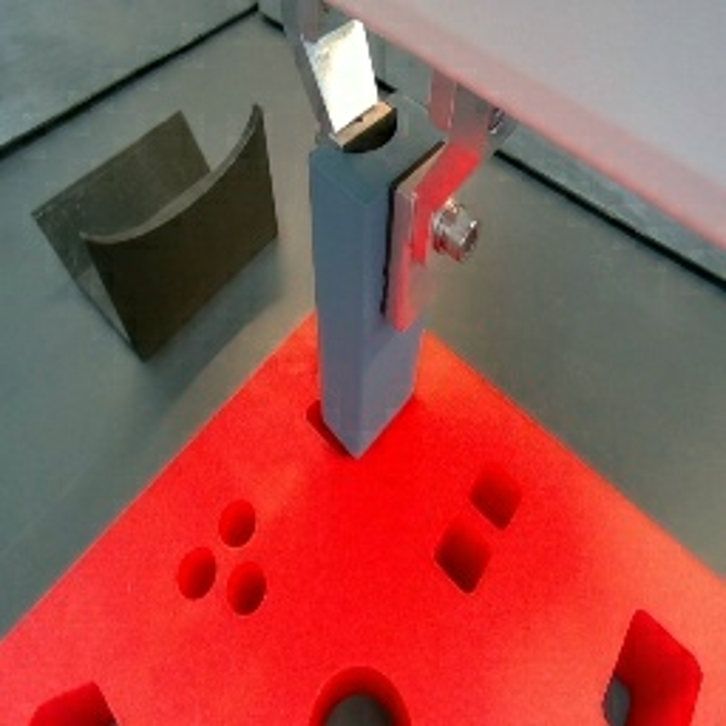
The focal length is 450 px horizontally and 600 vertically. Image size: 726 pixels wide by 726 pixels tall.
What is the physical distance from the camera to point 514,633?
0.158 metres

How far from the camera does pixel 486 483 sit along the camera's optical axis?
195 millimetres

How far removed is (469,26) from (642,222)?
0.319m

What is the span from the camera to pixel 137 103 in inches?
16.17

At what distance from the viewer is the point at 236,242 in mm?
298

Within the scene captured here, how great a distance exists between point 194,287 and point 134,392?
0.061 meters

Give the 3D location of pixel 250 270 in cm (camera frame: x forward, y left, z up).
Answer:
(31.2, 7.3, 5.0)

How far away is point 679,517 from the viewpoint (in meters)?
0.229

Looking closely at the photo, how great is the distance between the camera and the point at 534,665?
15.4 cm

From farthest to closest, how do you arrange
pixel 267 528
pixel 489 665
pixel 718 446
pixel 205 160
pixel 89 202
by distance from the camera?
pixel 205 160 → pixel 89 202 → pixel 718 446 → pixel 267 528 → pixel 489 665

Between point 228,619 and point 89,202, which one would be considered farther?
point 89,202

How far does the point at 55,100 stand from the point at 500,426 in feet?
1.407

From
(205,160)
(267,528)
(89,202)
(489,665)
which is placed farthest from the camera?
(205,160)

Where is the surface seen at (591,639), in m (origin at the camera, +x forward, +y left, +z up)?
(0.157, -0.085, -0.073)

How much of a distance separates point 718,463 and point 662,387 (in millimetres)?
42

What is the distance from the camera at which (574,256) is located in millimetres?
317

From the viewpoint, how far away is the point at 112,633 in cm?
15.8

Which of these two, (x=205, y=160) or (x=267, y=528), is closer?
(x=267, y=528)

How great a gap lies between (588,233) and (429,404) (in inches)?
8.12

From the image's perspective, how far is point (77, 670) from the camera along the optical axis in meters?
0.153

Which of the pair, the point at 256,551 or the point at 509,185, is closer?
the point at 256,551

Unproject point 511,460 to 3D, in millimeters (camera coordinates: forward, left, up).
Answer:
(190, -67, -30)

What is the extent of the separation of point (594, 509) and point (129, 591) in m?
0.184
